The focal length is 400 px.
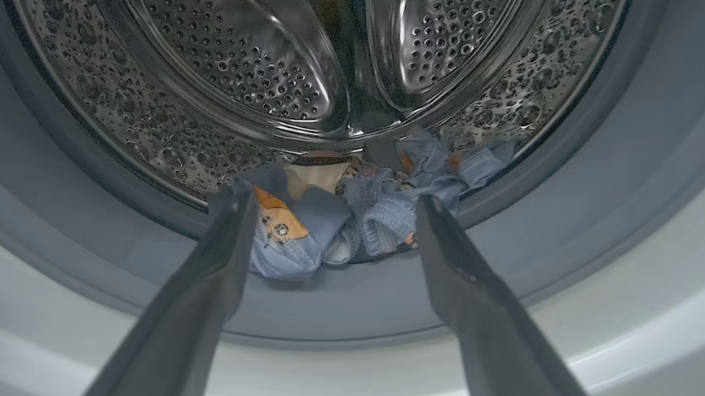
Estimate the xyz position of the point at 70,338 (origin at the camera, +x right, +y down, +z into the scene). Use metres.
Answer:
(-0.192, 0.096, 0.266)

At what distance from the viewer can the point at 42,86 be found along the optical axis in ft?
0.819

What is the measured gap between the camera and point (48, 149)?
0.237m

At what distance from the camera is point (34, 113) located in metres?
0.236

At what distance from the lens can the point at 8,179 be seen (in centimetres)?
20.2

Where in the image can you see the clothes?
(318, 226)

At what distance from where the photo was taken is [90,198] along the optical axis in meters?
0.252

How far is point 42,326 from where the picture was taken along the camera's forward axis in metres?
0.257

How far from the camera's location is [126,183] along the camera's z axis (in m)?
0.284

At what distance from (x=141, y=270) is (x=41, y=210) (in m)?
0.064

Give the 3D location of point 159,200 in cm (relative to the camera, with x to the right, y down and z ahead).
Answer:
(-14.3, 0.2, 29.3)

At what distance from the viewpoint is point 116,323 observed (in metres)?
0.260
